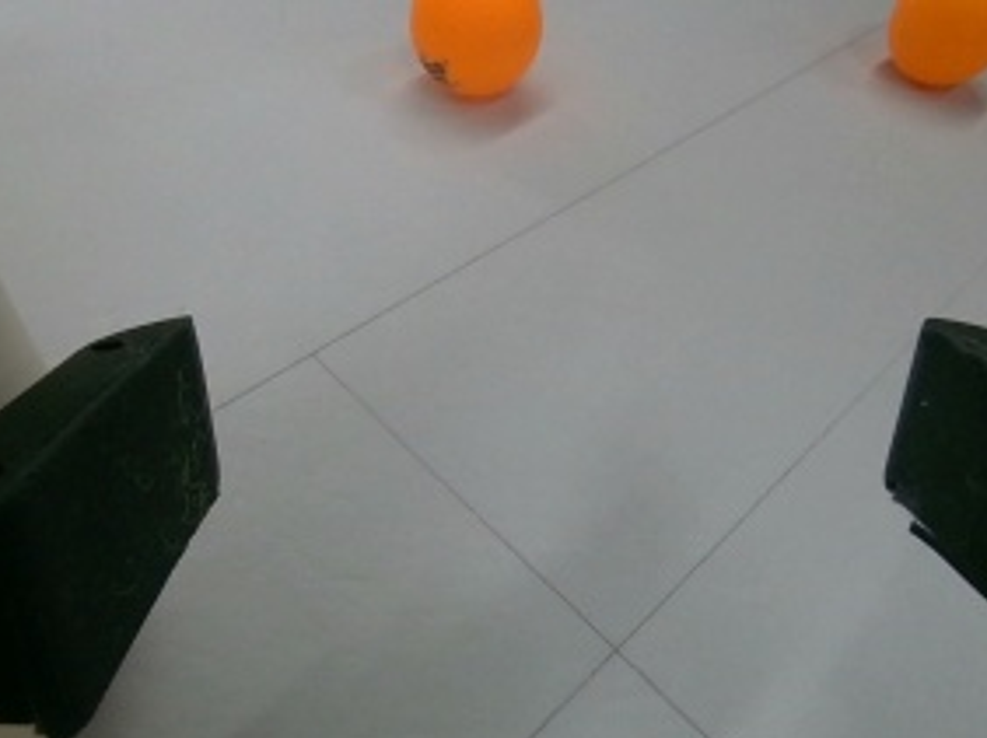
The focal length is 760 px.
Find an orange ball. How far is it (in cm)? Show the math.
Position in the image: (474, 36)
Edge pixels: (418, 48), (537, 48)
Size in pixels = 537 − 418 = 119 px
True size ≈ 3.5 cm
Distance from the camera = focal length × true size ÷ size in pixels = 760 × 3.5 ÷ 119 = 22.4 cm
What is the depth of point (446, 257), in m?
0.195
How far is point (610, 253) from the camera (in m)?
0.201
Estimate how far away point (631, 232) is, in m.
0.208
